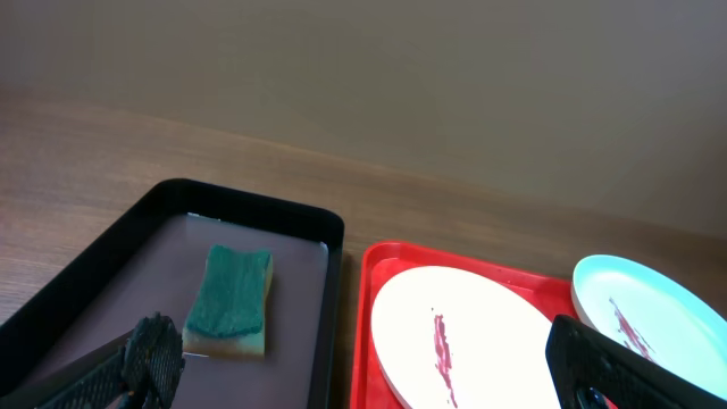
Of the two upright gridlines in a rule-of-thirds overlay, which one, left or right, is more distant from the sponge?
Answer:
Right
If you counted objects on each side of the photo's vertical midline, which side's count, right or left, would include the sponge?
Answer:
Left
